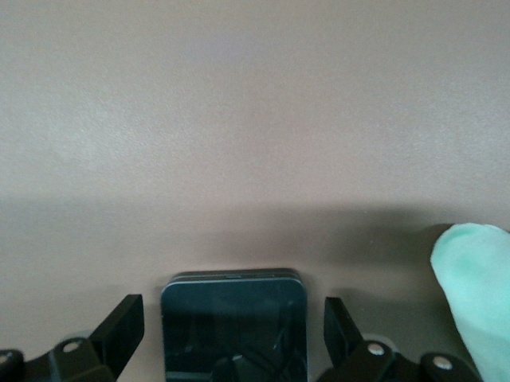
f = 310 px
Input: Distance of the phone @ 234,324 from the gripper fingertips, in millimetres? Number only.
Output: 11
